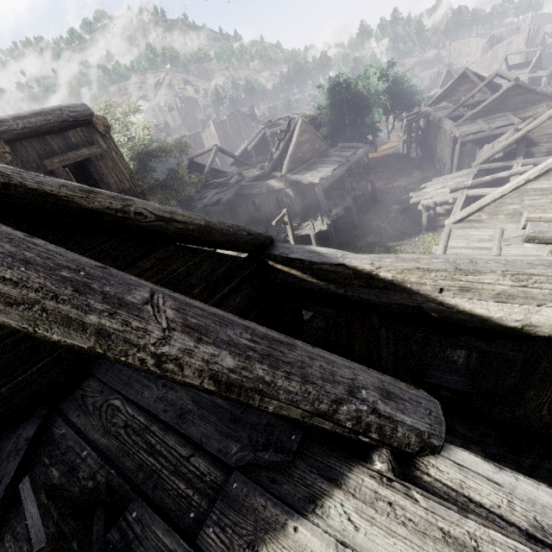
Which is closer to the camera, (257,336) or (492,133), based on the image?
(257,336)

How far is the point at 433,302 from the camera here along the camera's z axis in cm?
355

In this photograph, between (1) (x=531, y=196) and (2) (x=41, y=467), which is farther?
(1) (x=531, y=196)

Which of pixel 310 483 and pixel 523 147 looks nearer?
pixel 310 483

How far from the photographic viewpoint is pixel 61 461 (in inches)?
84.1

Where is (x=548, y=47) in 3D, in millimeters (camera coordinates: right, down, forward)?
(69976, -58479, 70750)

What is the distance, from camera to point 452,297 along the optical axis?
3.41 meters

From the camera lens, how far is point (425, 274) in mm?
3443

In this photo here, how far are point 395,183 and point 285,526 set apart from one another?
35.2 metres

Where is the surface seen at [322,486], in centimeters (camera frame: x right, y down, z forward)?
(26, 120, 158)

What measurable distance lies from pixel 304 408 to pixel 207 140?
88973 millimetres

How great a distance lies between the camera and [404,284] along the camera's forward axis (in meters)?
3.68

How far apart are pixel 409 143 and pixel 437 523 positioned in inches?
1710

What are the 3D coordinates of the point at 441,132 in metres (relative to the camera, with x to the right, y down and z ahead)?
(18.23, -15.85, 30.47)

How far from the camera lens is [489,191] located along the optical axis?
55.1ft

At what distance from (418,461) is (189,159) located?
32112 millimetres

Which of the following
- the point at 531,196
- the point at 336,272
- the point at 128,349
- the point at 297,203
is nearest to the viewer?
the point at 128,349

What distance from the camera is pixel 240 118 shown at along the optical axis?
3088 inches

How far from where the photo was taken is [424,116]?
34.7 meters

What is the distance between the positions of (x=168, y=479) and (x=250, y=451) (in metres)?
0.58

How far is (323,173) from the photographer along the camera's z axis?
63.6 feet

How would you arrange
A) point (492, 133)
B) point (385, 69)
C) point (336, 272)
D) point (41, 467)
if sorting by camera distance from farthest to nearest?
point (385, 69) → point (492, 133) → point (336, 272) → point (41, 467)

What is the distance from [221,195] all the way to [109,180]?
14796mm
